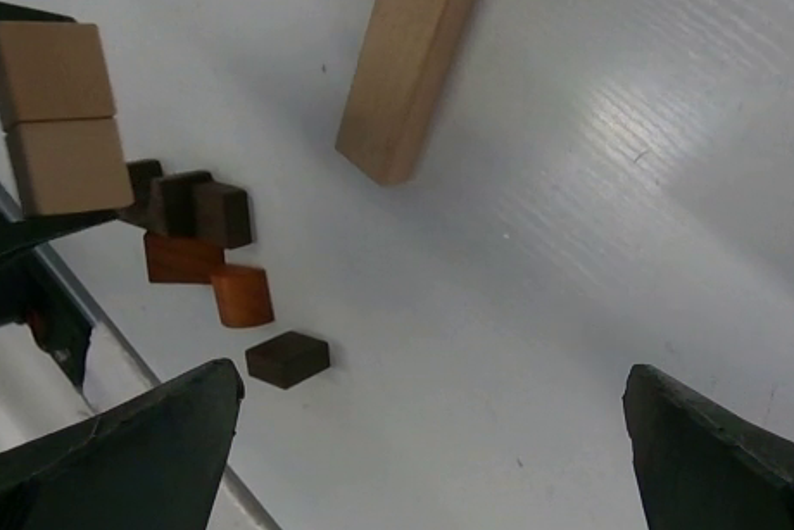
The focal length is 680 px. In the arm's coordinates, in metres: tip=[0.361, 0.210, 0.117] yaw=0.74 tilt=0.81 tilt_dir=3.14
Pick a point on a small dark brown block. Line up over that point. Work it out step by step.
Small dark brown block: pixel (292, 356)
Where the gripper would land: (629, 260)
Gap right in the picture: about -0.157 m
Gap up in the picture: about -0.074 m
Picture right, in the arm's axes = (cos(yaw), sin(yaw)) = (cos(0.74), sin(0.74)) = (0.738, 0.674)
Picture up, in the arm's axes = (-sin(yaw), cos(yaw)) = (-0.674, 0.738)
Move = gap right * picture right + gap up * picture up = -0.157 * (0.738, 0.674) + (-0.074) * (-0.674, 0.738) = (-0.066, -0.160) m
New position = tip + move = (0.361, 0.210) + (-0.066, -0.160) = (0.295, 0.050) m
Length of the move = sqrt((-0.066)^2 + (-0.160)^2) = 0.173 m
Lined up before moving (within 0.02 m)? 0.173 >= 0.02, so no
